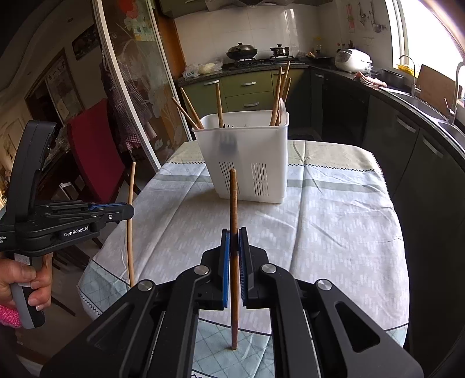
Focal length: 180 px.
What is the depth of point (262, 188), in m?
0.30
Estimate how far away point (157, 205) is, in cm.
38.6
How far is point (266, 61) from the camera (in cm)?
138.4
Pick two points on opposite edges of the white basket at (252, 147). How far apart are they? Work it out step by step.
True size ≈ 15.8 cm
Edge pixels: (238, 199), (241, 111)
Size in pixels = √((241 - 238)² + (199 - 111)²) = 88 px
